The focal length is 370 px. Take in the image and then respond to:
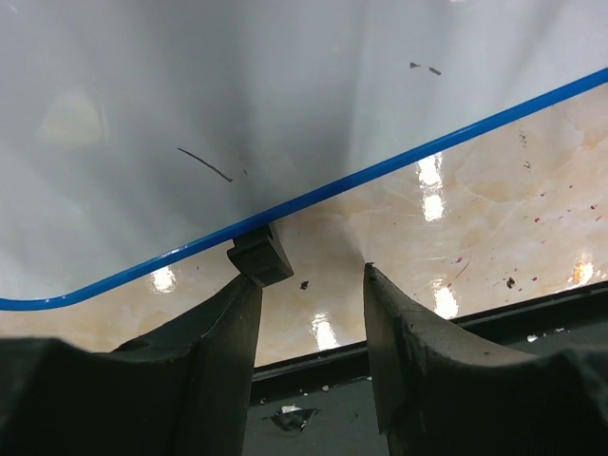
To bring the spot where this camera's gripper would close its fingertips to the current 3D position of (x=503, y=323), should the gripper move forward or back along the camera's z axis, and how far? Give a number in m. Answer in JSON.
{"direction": "forward", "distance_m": 0.021}

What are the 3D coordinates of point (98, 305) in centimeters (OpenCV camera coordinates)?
(-8.7, 3.2, 15.2)

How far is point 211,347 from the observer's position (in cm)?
8.0

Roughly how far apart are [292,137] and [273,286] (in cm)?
6.1

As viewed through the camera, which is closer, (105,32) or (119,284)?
(105,32)

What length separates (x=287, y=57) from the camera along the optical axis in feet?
0.398

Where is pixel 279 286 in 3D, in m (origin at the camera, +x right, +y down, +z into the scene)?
(-0.012, 0.024, 0.154)

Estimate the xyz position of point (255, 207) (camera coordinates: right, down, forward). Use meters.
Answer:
(-0.020, -0.008, 0.140)

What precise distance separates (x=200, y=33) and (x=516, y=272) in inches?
6.08

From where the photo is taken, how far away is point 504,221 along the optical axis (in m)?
0.150

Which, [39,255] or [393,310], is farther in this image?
[39,255]

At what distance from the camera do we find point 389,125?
132mm

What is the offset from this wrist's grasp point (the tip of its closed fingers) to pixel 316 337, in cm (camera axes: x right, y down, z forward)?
(0.3, 3.0, 1.6)

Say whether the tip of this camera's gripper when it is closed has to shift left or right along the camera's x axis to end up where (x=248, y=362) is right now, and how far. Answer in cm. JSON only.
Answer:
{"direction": "left", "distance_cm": 2.0}

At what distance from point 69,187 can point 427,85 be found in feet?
0.433

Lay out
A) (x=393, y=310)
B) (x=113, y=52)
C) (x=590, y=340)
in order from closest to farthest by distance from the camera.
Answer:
(x=393, y=310) → (x=113, y=52) → (x=590, y=340)

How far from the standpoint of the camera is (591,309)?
0.170 m

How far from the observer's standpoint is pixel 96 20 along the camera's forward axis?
113 millimetres

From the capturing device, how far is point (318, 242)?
0.148 meters

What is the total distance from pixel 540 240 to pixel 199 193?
0.140 meters

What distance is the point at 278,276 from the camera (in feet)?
0.452

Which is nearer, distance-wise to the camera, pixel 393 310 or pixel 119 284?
pixel 393 310

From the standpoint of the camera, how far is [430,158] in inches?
5.41

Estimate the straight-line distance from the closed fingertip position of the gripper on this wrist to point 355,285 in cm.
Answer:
2.1

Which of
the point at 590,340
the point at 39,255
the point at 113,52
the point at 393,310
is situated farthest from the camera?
the point at 590,340

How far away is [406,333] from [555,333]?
0.438 feet

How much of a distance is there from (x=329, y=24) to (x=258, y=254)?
0.258ft
